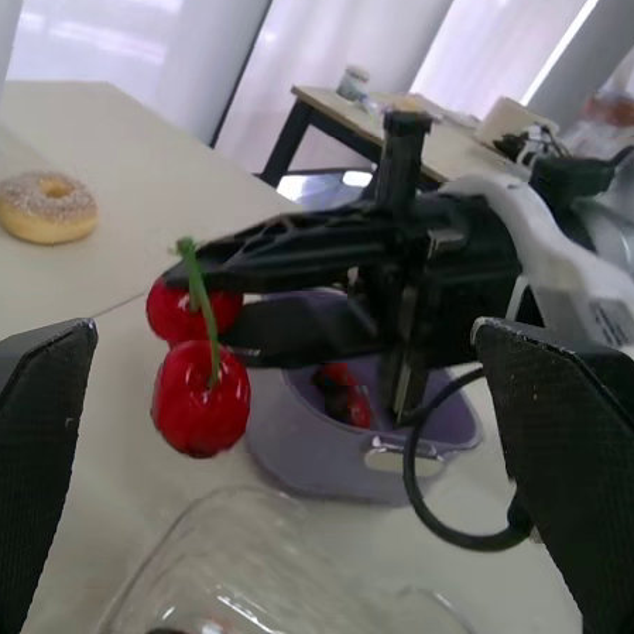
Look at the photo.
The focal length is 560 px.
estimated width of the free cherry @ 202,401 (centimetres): 2.4
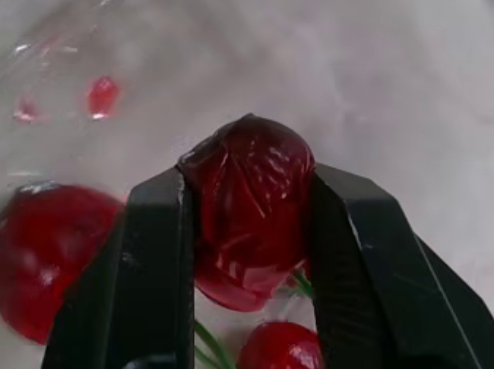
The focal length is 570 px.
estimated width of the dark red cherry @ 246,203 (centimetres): 1.7
